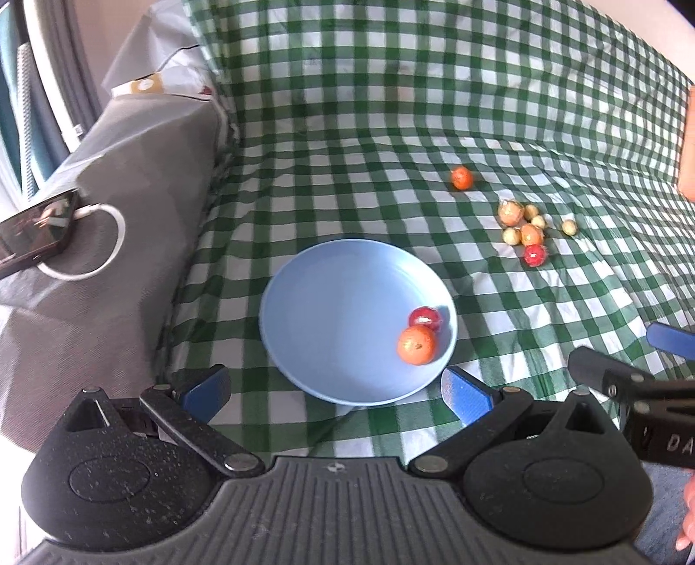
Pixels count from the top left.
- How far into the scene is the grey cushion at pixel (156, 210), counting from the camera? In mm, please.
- 287 millimeters
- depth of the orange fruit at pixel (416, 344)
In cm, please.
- 28.7 centimeters
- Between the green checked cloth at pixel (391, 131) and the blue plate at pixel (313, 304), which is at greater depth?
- the green checked cloth
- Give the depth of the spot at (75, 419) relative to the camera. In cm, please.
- 6.6 centimeters
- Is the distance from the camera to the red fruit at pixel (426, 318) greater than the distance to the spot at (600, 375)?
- yes
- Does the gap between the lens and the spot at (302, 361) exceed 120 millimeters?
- yes
